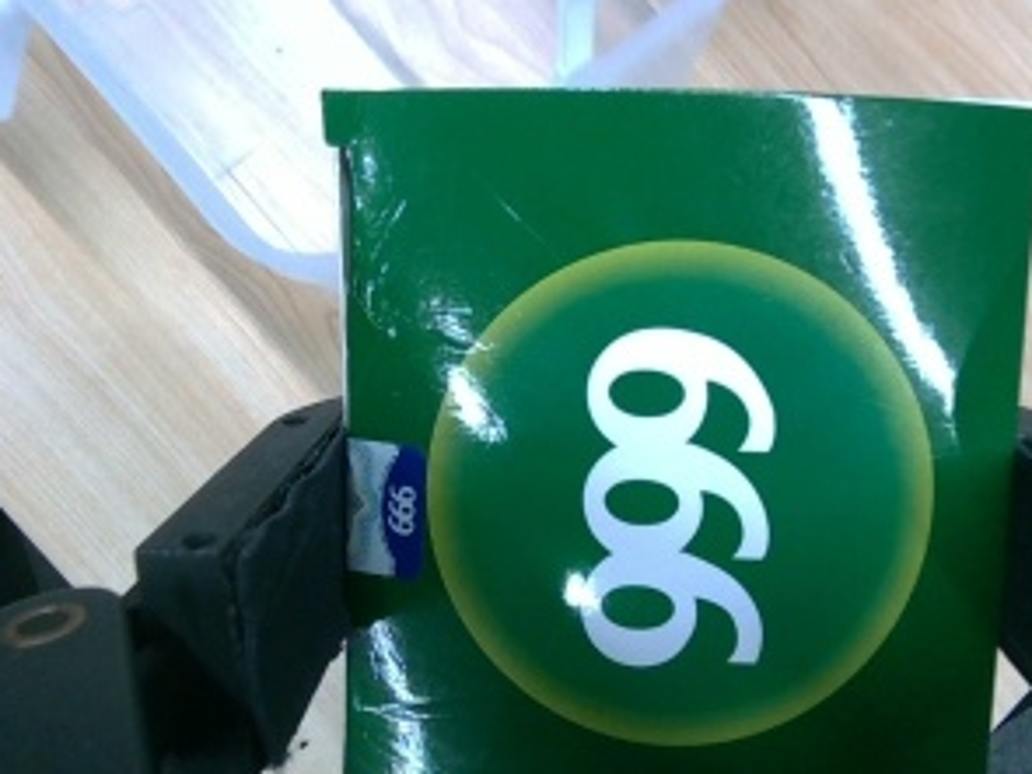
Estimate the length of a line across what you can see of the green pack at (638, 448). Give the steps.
Actual size: about 7.1 cm
Edges: (367, 447), (1014, 451)
Size in pixels = sqrt((1014 - 367)^2 + (451 - 447)^2) = 647 px
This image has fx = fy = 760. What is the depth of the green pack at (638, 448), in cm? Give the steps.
Depth = focal length * actual size / size in pixels = 760 * 7.1 / 647 = 8.3 cm
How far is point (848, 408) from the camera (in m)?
0.081
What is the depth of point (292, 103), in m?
0.298
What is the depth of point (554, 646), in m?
0.084
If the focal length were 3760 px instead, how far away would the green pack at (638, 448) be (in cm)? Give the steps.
Depth = focal length * actual size / size in pixels = 3760 * 7.1 / 647 = 41.3 cm
